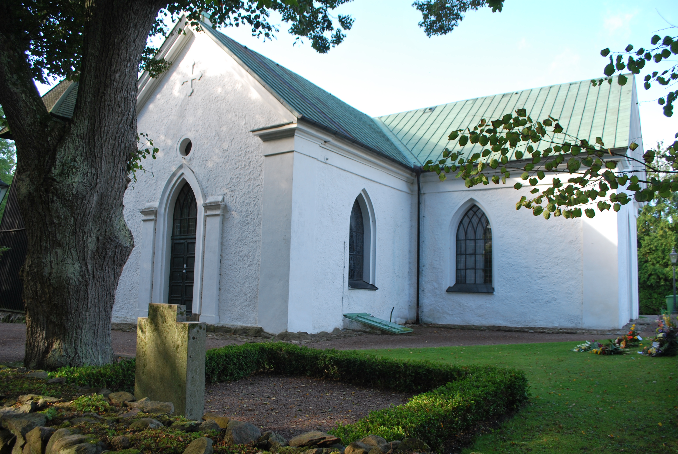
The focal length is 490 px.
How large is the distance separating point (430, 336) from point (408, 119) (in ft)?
34.1

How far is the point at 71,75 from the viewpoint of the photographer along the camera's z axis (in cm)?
930

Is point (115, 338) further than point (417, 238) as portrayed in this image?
No

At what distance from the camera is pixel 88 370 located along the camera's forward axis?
545cm

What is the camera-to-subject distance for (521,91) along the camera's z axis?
18.7 metres

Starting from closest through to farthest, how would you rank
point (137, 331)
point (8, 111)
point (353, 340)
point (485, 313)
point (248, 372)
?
point (137, 331) < point (8, 111) < point (248, 372) < point (353, 340) < point (485, 313)

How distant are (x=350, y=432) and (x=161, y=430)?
1.44 metres

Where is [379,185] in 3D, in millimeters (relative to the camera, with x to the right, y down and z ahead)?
(1216, -1253, 14766)

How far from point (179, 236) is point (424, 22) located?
8.59 m

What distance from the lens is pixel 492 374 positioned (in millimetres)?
5602

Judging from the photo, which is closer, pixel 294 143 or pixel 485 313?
pixel 294 143

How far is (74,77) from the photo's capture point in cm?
920

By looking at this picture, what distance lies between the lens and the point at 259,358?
757cm

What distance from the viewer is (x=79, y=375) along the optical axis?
5363mm

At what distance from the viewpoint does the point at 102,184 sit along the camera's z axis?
6332 millimetres

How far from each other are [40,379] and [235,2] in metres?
7.04

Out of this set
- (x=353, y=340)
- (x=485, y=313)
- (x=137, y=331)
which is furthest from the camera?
(x=485, y=313)

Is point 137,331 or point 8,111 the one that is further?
point 8,111

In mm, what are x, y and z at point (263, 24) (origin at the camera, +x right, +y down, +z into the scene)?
(-1499, -4053, 9789)

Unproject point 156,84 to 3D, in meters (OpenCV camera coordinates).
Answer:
(-5.58, -4.33, 14.95)

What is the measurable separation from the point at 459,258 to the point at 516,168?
1100cm

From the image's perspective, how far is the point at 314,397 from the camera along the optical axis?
6184 mm

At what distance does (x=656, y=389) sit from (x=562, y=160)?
11.7ft
